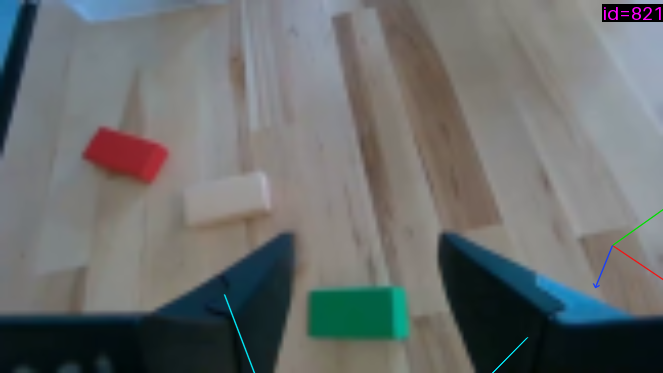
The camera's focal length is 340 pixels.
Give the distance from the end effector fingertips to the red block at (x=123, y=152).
252 mm
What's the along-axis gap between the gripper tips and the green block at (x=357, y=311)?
74 mm
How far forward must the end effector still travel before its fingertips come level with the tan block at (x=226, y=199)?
135 mm
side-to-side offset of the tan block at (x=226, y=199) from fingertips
95 mm to the left
